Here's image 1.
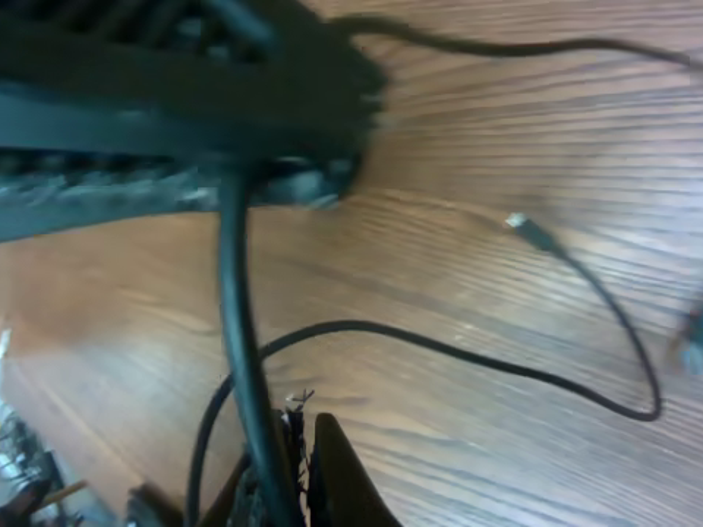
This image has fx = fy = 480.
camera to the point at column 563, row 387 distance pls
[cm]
31.1 centimetres
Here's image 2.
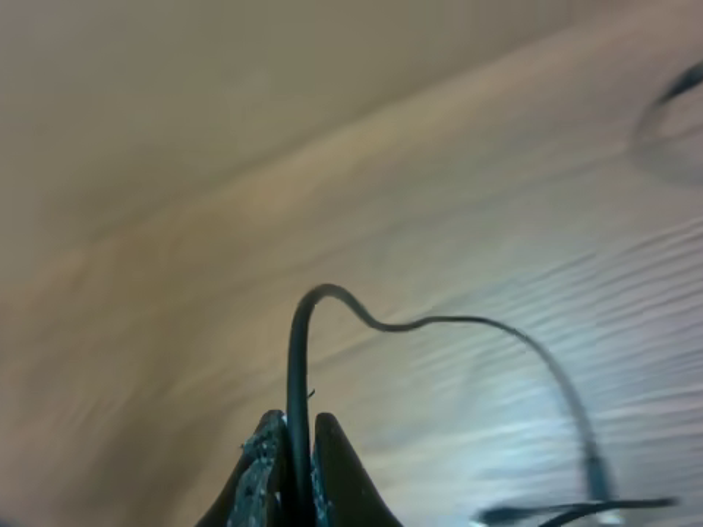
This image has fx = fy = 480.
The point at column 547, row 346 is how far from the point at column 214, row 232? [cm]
40.1 centimetres
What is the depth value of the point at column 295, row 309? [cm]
51.3 centimetres
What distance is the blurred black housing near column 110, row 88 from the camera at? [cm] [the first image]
4.9 centimetres
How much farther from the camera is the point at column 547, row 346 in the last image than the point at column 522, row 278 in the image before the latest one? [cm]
8.3 centimetres
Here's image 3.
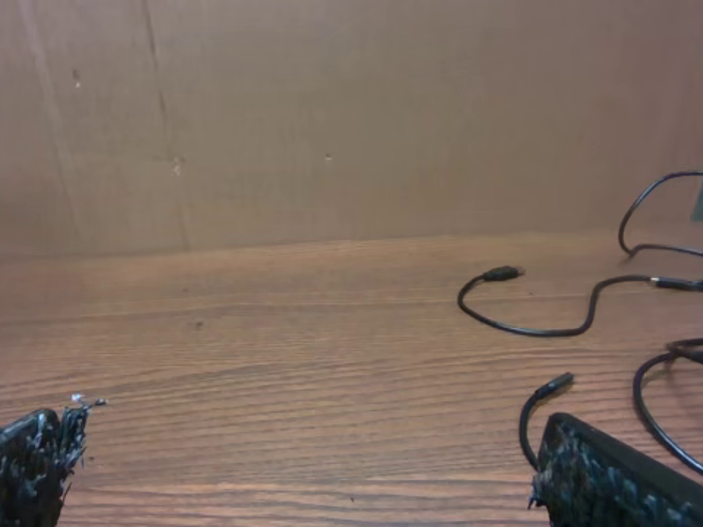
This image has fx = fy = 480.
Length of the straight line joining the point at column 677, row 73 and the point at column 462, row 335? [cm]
41.3 centimetres
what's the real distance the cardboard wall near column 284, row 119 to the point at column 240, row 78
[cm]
6.8 centimetres
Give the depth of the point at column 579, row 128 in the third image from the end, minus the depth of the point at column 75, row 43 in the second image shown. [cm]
-11.4 centimetres
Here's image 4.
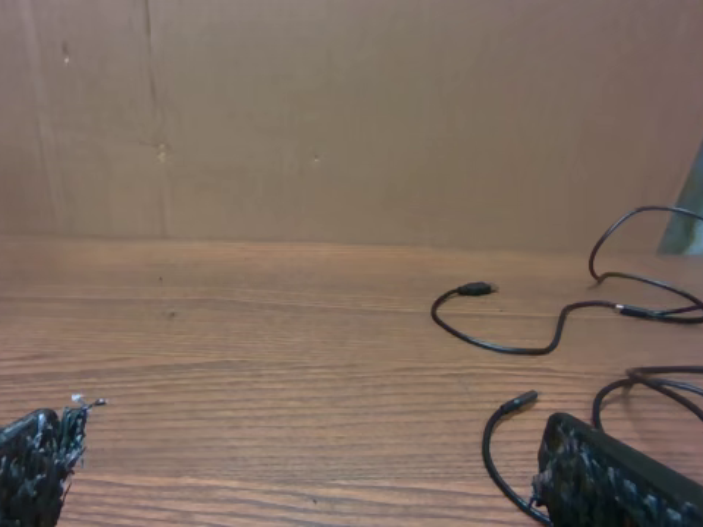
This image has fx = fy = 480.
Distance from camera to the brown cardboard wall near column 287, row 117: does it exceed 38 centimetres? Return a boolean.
True
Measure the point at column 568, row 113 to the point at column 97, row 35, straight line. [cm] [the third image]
55.5 centimetres
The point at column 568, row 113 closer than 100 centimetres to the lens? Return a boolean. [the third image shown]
True
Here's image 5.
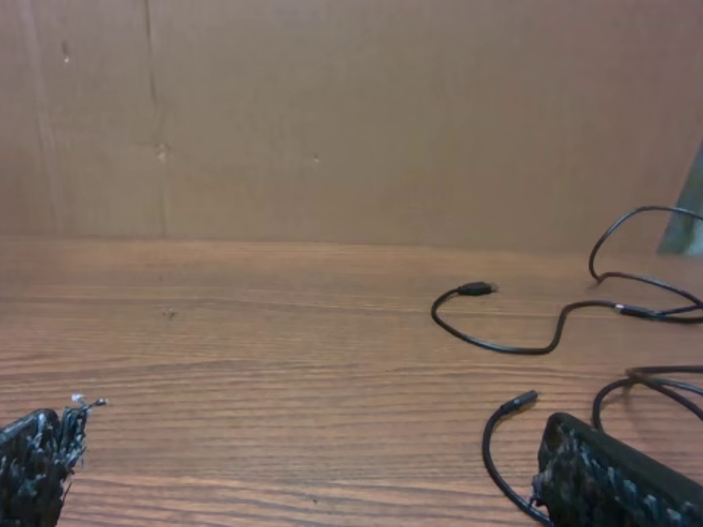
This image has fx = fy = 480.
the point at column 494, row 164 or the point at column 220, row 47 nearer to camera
The point at column 220, row 47
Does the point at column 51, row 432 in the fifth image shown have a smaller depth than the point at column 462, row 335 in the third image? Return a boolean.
True
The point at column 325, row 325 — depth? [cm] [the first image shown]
40.4 centimetres
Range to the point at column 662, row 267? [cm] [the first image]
28.8 centimetres
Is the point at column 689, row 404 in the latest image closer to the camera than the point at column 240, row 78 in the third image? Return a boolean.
True
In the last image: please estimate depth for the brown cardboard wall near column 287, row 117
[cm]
56.3 centimetres
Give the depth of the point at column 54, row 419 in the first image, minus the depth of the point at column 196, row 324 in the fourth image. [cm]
18.6 centimetres
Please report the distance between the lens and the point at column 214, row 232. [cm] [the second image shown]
59.7 centimetres
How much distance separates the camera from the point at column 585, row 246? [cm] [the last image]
66.1 centimetres
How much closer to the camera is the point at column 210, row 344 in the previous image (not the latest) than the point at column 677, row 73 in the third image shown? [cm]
15.3 centimetres
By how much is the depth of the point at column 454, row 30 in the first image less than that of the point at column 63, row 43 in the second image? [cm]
6.5 centimetres
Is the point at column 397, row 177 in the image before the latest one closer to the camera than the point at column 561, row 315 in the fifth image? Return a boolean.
False
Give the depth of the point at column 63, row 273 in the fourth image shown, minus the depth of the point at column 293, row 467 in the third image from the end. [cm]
20.2 centimetres
